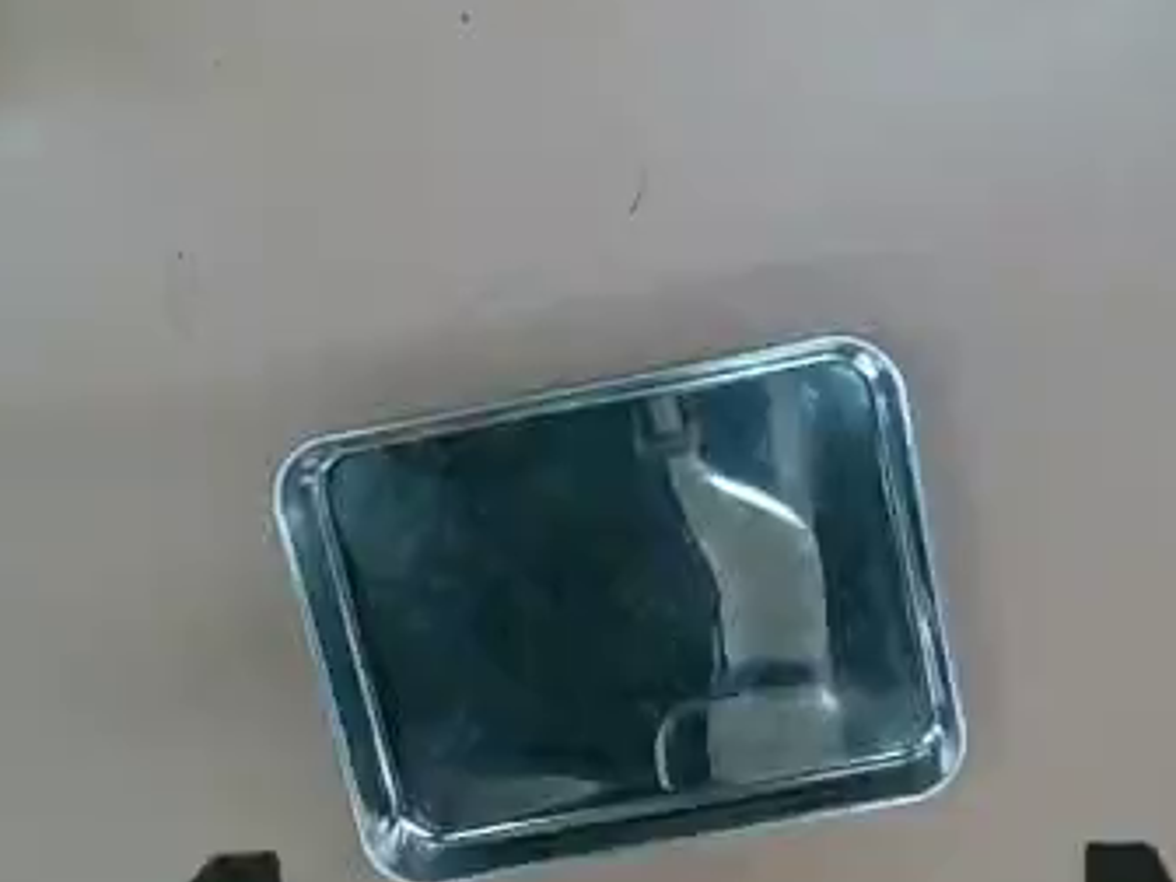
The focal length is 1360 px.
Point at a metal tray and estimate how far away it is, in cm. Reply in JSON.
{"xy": [621, 610], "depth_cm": 58.3}
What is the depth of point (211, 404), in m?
0.573
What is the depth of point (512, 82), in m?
0.552
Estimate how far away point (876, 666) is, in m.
0.587
